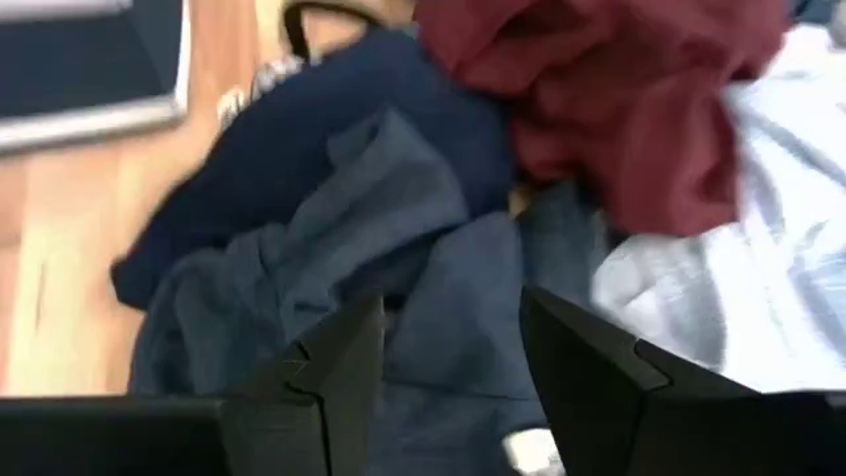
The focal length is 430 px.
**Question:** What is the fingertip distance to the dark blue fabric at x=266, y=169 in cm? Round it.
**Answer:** Approximately 14 cm.

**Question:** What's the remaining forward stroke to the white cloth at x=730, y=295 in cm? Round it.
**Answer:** Around 8 cm forward.

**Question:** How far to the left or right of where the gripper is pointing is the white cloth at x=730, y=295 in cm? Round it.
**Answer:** 13 cm right, roughly.

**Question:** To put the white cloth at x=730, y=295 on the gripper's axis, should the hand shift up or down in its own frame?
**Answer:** Shift down.

